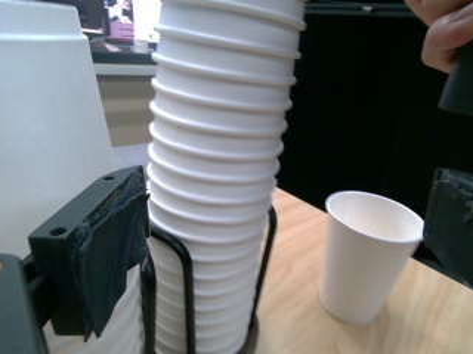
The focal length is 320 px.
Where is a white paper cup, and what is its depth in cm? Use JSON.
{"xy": [374, 226], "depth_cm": 33.4}
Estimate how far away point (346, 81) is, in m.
1.189
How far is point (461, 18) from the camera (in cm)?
13.5
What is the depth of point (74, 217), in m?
0.070
